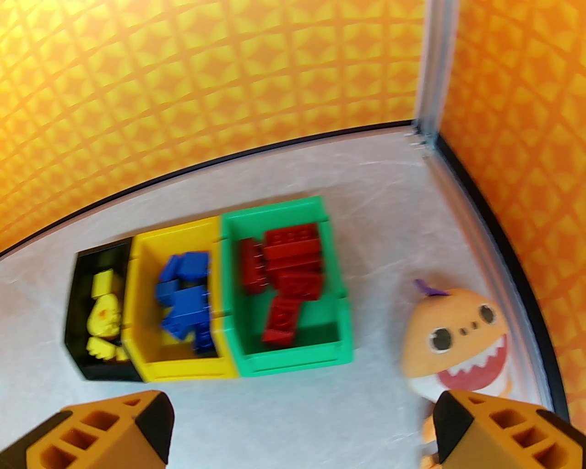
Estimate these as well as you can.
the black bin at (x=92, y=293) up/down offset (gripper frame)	Down: 0.142 m
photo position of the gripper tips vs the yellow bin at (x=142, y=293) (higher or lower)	Lower
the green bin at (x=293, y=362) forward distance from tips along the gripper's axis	0.159 m
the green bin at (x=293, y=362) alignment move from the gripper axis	Left: 0.005 m and down: 0.153 m
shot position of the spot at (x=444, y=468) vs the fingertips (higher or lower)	Lower
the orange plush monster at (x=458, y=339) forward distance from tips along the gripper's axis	0.118 m
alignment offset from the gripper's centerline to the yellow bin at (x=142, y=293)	Left: 0.187 m and down: 0.114 m
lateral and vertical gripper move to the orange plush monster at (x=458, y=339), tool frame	Right: 0.141 m and down: 0.092 m
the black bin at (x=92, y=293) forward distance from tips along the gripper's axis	0.250 m
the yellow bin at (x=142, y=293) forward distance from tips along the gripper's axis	0.218 m
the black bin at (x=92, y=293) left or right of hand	Left
